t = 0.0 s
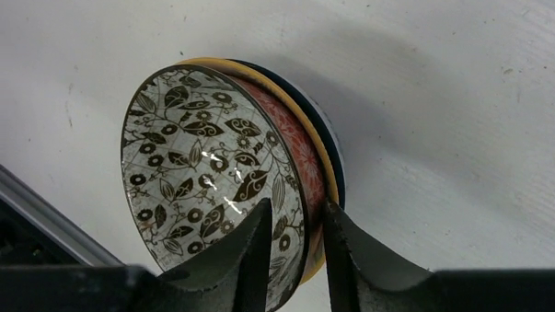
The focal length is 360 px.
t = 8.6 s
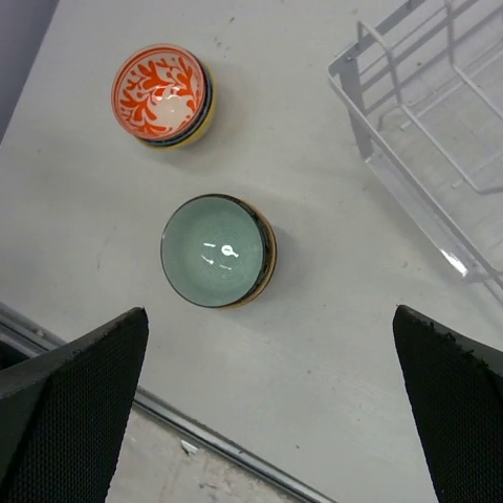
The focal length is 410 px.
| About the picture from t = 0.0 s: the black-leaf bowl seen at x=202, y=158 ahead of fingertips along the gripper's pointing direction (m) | 0.05 |
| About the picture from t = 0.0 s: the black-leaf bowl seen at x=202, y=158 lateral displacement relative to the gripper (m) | left by 0.06 |
